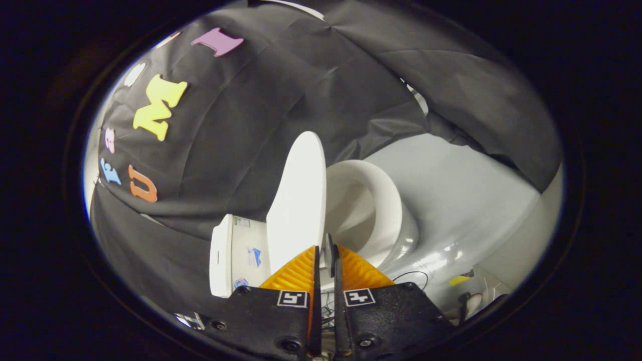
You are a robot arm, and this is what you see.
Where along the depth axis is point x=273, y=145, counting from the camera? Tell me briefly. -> 86.7 cm, roughly.
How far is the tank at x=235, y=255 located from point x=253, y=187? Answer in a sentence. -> It's about 69.8 cm.
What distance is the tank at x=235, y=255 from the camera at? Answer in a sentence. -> That's 42.0 cm.
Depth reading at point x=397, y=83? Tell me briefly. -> Close to 60.4 cm.
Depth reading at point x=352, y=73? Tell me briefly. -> Roughly 60.1 cm.
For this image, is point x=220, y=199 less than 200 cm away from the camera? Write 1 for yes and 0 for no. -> 1
